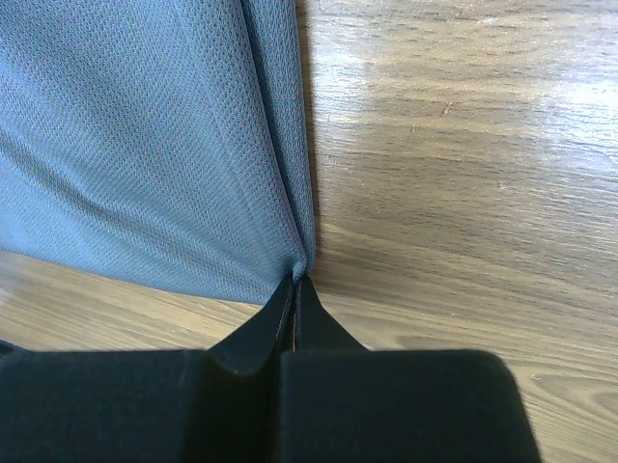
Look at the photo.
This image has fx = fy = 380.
Please determine whether the spot at 261,437 is closer to the camera than the spot at 240,270. (yes/no)
Answer: Yes.
Based on this photo, what's the distance between the spot at 368,29 and the spot at 240,270? Use cm.
Answer: 10.1
From the camera, how far is the spot at 519,368? Use cm.
Answer: 13.9
In the actual world, the spot at 519,368 is how far from the spot at 261,437? Use cm.
Answer: 11.7
Now determine: the spot at 344,345 or the spot at 216,186, which is farther from the camera?
Answer: spot at 216,186
I need to know which is nearer the camera, the spot at 368,29 or the spot at 514,333.
Answer: spot at 368,29
I'd like to know the distance between the spot at 344,345 and the spot at 216,186. Use cm.
Answer: 7.4
